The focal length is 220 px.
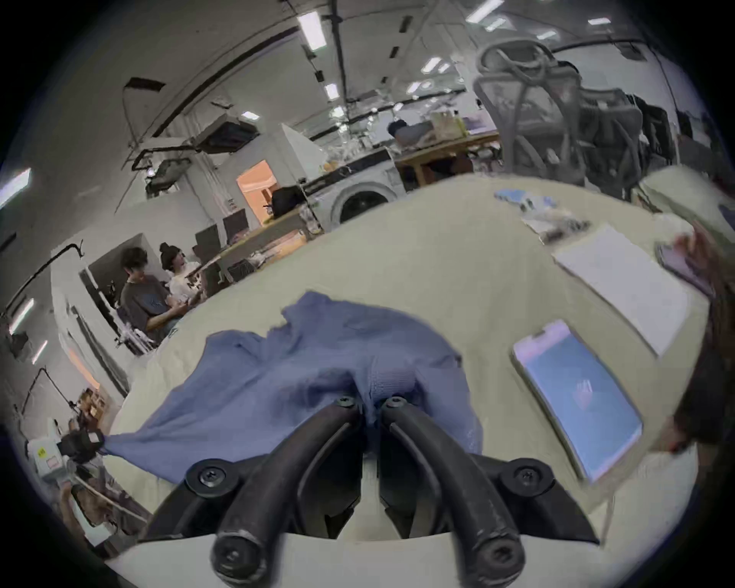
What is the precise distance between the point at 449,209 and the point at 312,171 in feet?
20.86

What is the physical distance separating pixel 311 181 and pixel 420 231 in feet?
3.25

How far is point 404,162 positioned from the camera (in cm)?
116.1

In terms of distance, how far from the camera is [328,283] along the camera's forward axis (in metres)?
0.49

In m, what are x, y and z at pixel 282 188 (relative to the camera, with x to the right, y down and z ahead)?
(-0.529, -0.658, 1.193)

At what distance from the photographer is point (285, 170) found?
5.13 m

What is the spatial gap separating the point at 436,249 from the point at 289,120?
7.91m

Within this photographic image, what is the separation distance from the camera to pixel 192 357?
1.628ft

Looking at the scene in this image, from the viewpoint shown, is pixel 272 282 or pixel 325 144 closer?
pixel 272 282

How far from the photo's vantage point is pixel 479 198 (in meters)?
0.56

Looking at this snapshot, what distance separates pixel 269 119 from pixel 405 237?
7.66m

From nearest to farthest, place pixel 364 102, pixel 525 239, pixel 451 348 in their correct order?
pixel 451 348 → pixel 525 239 → pixel 364 102

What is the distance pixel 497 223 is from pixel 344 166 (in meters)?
1.07

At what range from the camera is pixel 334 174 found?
3.865 ft

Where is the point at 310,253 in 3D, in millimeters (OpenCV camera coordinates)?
(-218, -153, 802)

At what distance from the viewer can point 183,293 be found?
157.5cm

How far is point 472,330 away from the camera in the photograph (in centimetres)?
22.2

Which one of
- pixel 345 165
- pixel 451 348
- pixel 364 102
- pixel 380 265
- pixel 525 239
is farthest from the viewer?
pixel 364 102

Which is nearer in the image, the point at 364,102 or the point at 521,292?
the point at 521,292

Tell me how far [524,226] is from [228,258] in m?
1.66

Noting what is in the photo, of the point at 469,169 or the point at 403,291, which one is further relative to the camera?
the point at 469,169

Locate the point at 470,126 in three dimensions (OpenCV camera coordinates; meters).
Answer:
(0.803, -1.307, 1.244)

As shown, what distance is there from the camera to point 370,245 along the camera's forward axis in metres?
0.58
